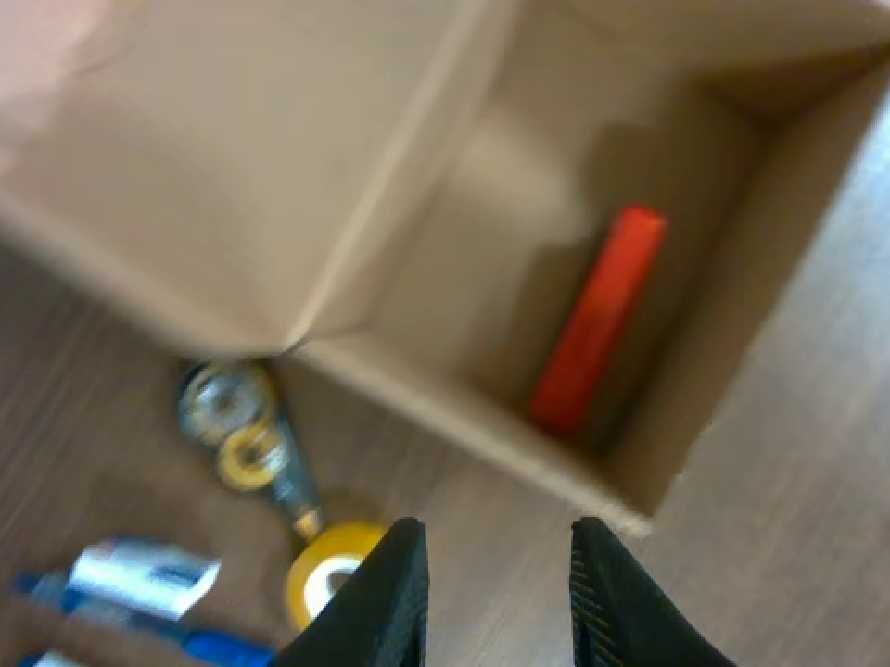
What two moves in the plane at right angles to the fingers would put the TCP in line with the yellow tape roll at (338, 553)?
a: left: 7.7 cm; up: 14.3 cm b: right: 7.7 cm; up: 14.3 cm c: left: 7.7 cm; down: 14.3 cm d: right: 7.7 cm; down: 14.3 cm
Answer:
c
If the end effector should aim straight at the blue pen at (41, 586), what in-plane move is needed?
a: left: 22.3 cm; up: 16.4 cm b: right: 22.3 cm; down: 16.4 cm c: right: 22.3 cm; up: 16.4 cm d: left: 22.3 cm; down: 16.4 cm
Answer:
d
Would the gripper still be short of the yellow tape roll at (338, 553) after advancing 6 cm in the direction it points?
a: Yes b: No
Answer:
a
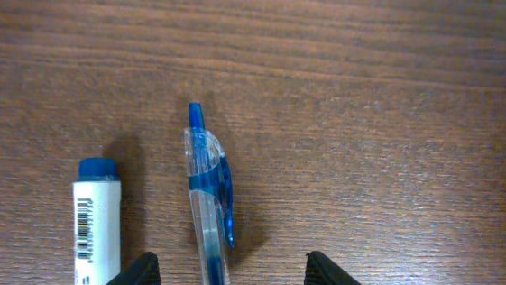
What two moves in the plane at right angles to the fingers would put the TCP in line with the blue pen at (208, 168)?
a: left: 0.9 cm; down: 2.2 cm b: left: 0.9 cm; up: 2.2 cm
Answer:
b
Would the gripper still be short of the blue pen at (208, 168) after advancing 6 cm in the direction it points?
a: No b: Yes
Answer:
a
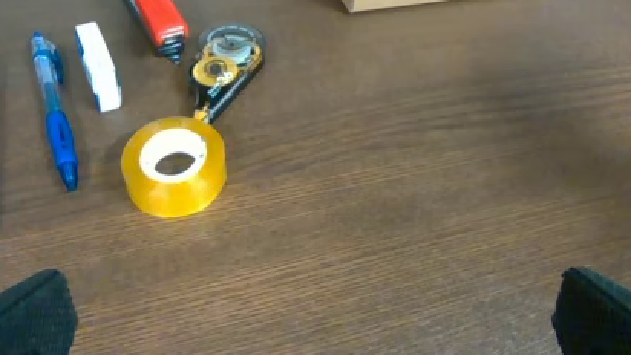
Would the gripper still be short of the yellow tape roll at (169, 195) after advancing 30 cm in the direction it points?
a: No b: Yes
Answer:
a
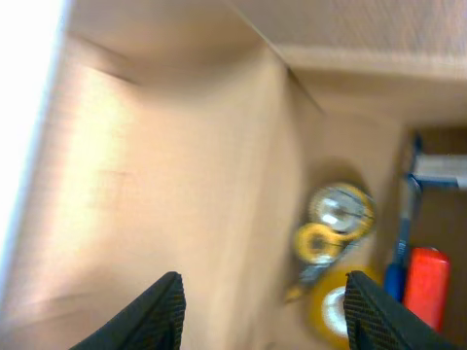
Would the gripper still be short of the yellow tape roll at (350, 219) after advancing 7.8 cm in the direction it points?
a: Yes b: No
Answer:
a
